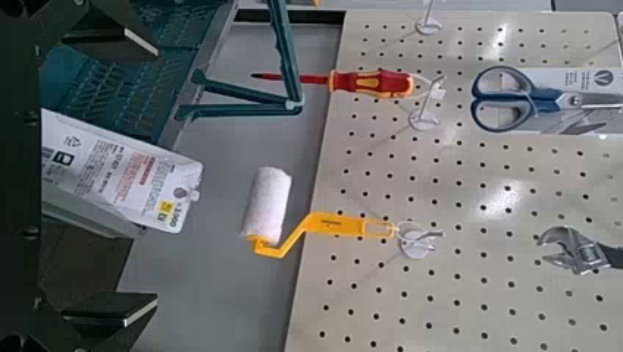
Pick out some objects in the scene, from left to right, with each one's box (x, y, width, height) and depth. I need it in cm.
1. white packaged card: [41, 110, 162, 123], 26.8 cm
2. yellow paint roller: [241, 167, 156, 91], 32.7 cm
3. red screwdriver: [251, 70, 165, 28], 36.9 cm
4. beige pegboard: [287, 12, 336, 340], 35.6 cm
5. metal pegboard hook: [397, 221, 48, 39], 37.8 cm
6. metal pegboard hook: [408, 75, 39, 57], 44.1 cm
7. metal pegboard hook: [416, 0, 26, 35], 50.2 cm
8. blue-handled scissors: [470, 66, 153, 67], 33.9 cm
9. metal adjustable wrench: [538, 226, 85, 50], 27.8 cm

